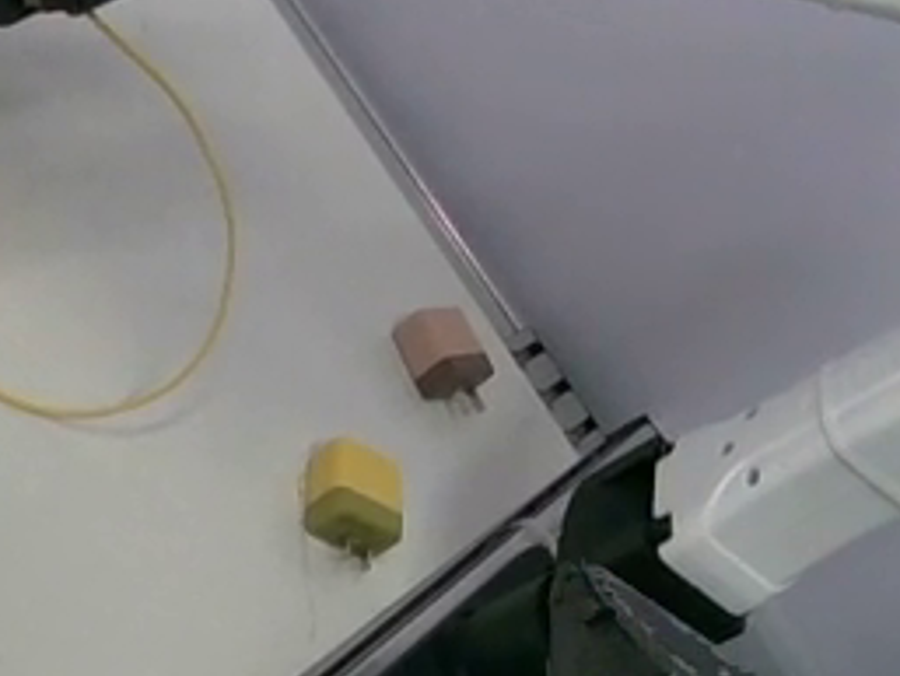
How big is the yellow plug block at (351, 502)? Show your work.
Real size: about 5.3 cm
Edges: (351, 439), (351, 551)
Size in the image = 551 - 439 = 112 px
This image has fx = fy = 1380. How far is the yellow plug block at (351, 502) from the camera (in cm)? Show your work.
Depth = focal length * real size / size in the image = 1380 * 5.3 / 112 = 65.3 cm
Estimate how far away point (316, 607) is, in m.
0.622
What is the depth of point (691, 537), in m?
0.522
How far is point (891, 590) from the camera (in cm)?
83.3
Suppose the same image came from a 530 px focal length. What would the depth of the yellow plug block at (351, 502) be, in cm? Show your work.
Depth = focal length * real size / size in the image = 530 * 5.3 / 112 = 25.1 cm
